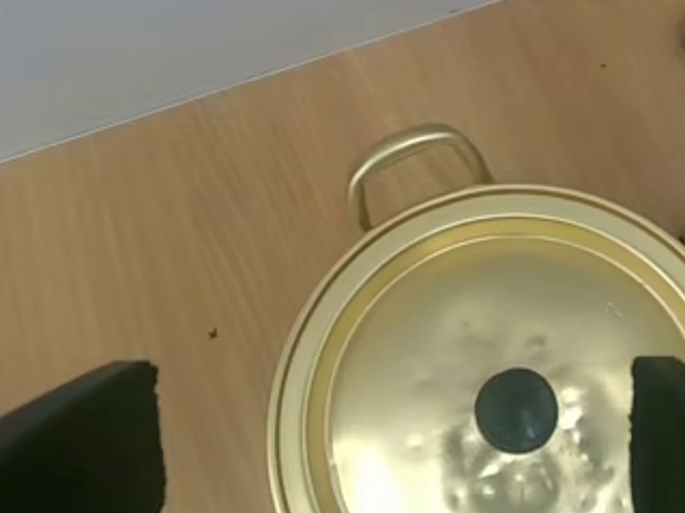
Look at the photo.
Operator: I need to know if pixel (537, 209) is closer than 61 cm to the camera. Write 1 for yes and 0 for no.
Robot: 1
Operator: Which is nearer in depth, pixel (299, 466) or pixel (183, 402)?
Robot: Should be pixel (299, 466).
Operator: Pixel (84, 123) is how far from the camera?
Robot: 42.4 cm or so.
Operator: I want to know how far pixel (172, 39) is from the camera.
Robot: It's 37.9 cm away.
